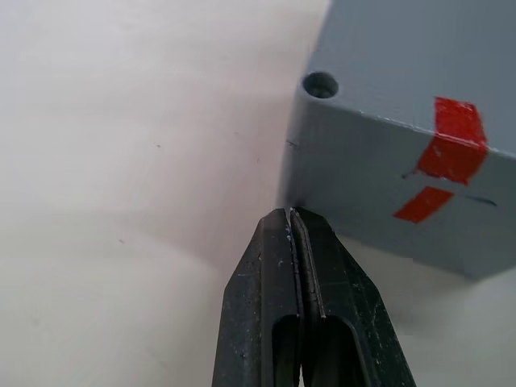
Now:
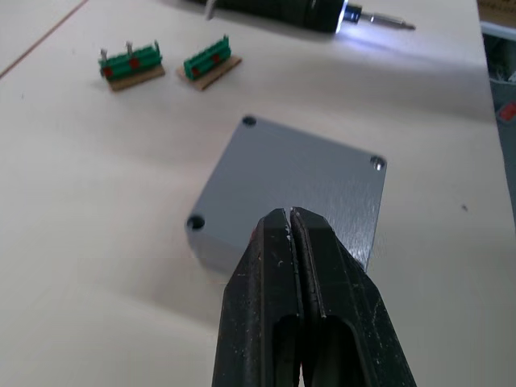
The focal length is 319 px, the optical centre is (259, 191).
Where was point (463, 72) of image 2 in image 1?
out of view
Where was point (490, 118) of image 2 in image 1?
out of view
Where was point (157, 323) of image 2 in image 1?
[204, 242]
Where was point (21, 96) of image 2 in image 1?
out of view
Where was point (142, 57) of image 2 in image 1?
out of view
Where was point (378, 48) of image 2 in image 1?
out of view
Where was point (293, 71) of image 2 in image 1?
out of view
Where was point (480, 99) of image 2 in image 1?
out of view
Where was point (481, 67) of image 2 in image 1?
out of view
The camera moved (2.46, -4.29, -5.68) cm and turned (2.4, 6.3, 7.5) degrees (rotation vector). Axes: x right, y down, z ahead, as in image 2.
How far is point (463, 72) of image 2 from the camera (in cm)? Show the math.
In image 1: out of view, so can't triangulate
Estimated depth ≈ 29.9 cm
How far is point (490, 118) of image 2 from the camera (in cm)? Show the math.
In image 1: out of view, so can't triangulate
Estimated depth ≈ 26.9 cm
